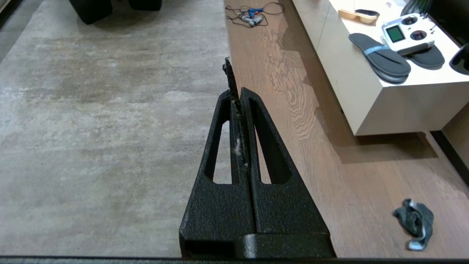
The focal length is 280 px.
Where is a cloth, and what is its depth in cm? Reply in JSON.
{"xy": [415, 223], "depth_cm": 99.4}
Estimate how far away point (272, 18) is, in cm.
193.5
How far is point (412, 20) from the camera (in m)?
1.050
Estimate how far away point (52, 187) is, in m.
1.164
